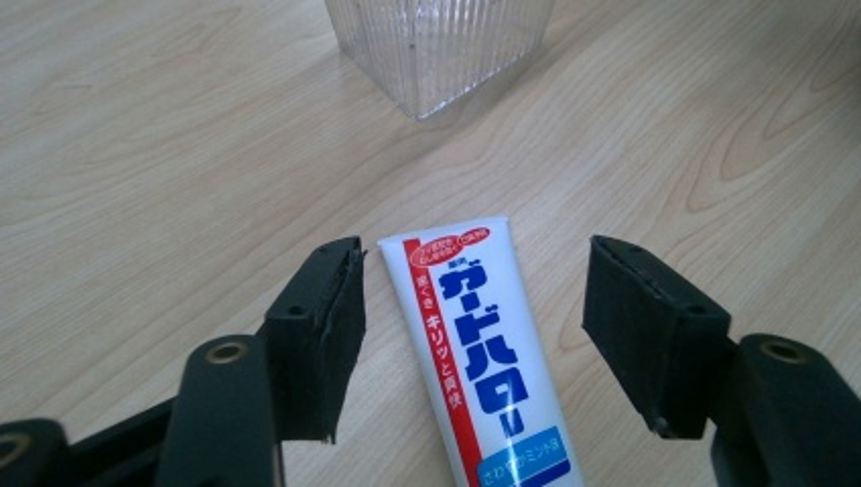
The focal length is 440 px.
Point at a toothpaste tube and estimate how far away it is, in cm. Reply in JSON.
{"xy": [453, 262], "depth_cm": 18.8}
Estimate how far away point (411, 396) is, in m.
0.18
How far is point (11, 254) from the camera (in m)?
0.21
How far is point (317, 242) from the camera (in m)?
0.21
